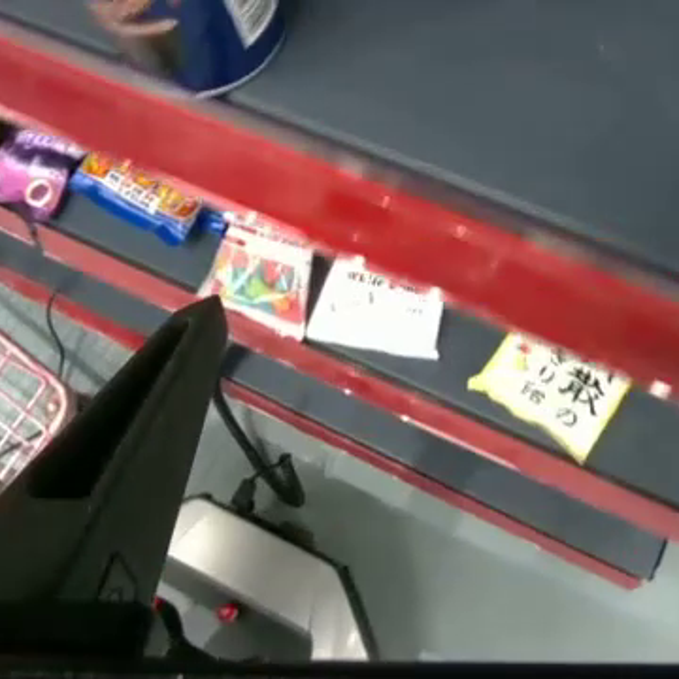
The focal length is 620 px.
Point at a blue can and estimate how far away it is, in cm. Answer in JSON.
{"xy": [198, 40], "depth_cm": 21.4}
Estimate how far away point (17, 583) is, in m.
0.07
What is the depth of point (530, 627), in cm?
106.9
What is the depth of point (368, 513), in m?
1.12
